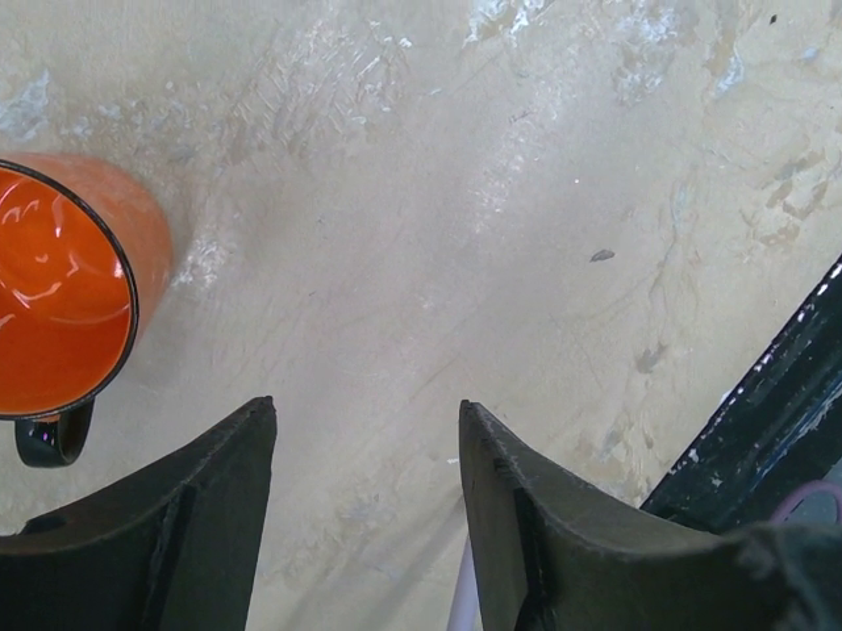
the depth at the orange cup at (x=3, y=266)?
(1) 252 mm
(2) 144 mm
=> 1
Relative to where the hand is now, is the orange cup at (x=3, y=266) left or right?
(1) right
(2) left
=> 2
